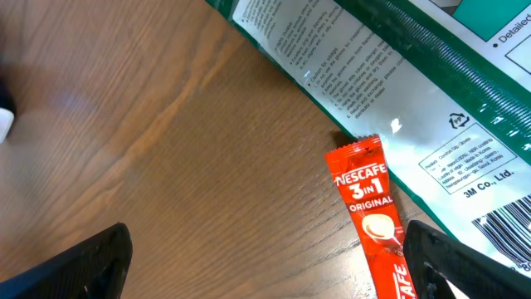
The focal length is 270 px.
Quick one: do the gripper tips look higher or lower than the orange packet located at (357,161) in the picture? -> lower
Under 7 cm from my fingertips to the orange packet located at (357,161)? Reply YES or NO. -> NO
